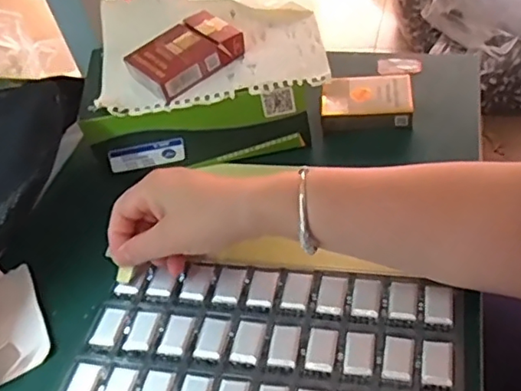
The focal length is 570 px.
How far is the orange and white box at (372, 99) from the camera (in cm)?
56.2
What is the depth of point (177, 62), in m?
0.490
